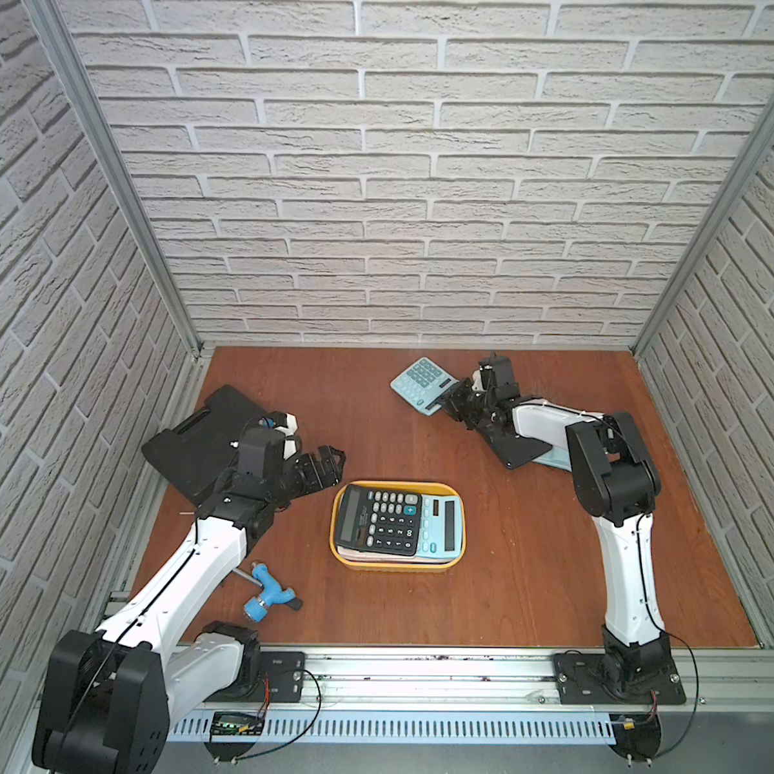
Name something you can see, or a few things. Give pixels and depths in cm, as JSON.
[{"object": "large black case", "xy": [190, 453], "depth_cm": 96.5}]
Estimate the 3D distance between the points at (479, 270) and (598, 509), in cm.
65.7
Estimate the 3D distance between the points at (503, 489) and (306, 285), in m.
0.656
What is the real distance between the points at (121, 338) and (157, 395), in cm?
19.2
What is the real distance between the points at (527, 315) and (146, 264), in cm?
91.1
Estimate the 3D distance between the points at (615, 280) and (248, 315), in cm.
90.7
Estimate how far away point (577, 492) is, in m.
0.650
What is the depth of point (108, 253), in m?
0.896
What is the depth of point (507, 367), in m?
0.879
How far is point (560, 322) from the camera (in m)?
1.219
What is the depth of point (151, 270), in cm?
105.1
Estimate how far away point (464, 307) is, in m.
1.184
